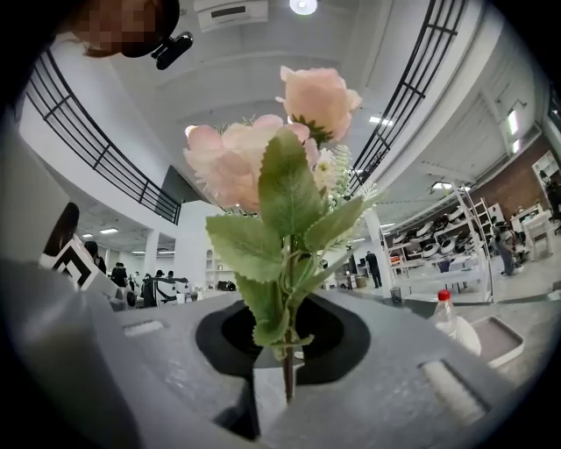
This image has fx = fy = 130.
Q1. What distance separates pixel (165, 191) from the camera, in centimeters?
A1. Its depth is about 338.5 cm.

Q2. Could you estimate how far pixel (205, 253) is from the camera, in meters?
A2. About 3.335 m.

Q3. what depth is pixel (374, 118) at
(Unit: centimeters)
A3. Somewhere near 358.2 cm.

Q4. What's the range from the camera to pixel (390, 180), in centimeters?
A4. About 216.4 cm from the camera.

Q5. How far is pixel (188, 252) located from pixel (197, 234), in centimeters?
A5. About 58.8 cm, straight-line.

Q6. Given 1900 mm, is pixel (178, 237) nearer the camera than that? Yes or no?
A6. No.

